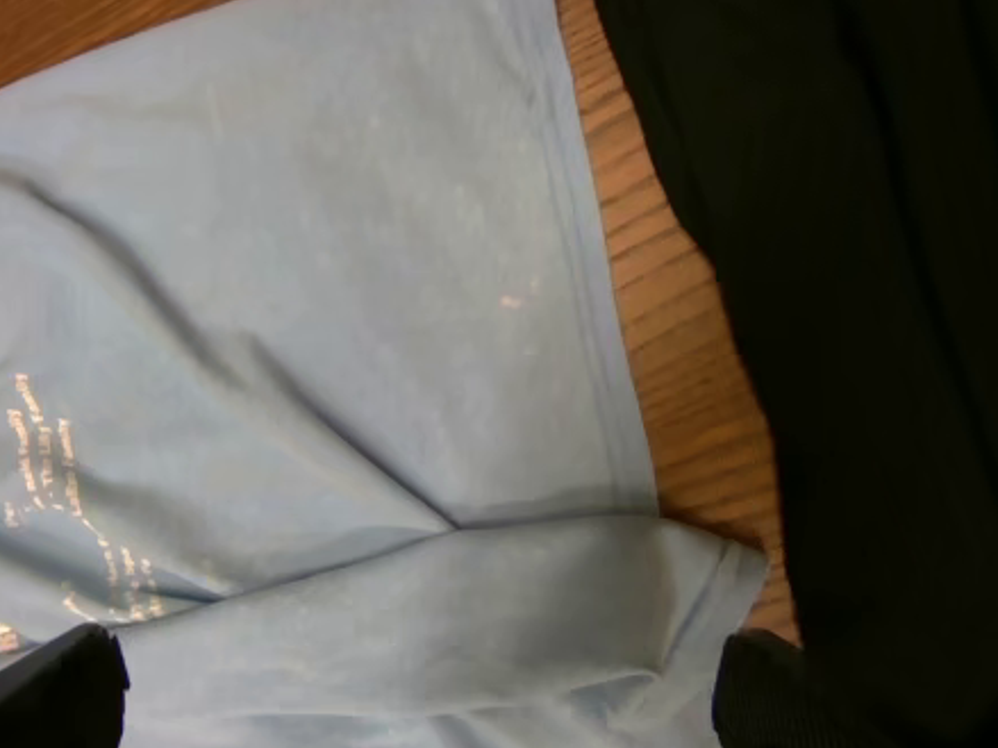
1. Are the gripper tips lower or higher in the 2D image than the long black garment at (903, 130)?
lower
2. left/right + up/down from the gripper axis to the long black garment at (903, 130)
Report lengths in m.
0.141 to the right, 0.053 up
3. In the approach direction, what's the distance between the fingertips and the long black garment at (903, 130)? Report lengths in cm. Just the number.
15.7
